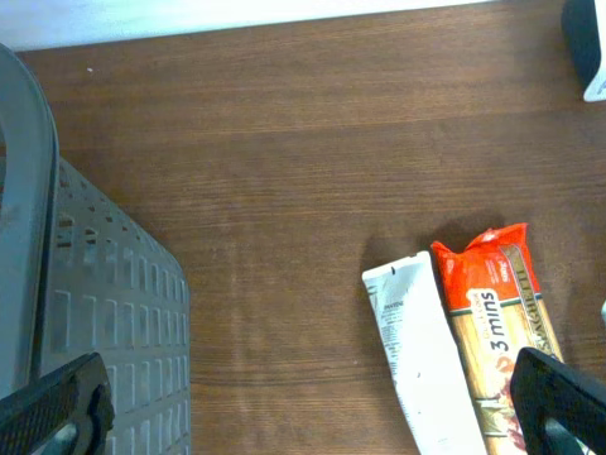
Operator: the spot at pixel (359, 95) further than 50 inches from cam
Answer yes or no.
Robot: No
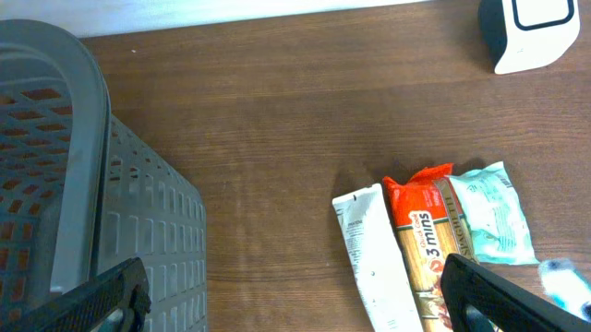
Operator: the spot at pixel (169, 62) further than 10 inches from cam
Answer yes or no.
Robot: Yes
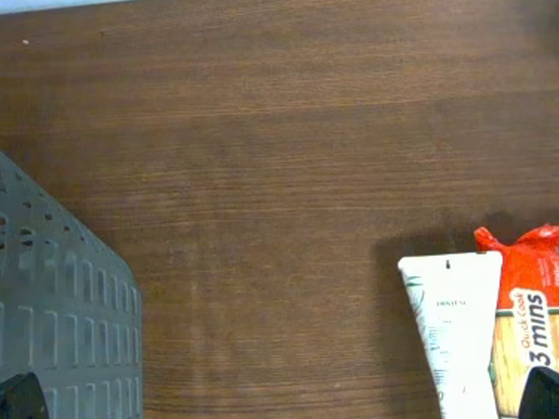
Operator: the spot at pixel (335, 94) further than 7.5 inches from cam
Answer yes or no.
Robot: Yes
